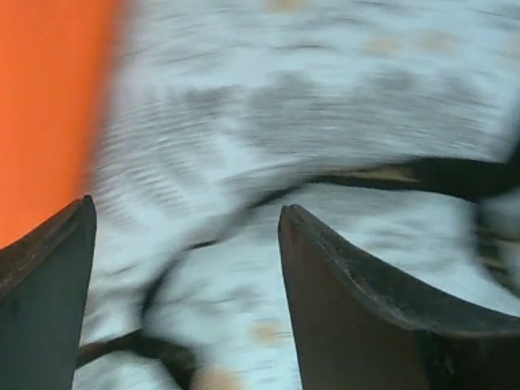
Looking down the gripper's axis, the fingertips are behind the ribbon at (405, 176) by 10.0 cm.
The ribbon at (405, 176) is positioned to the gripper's right.
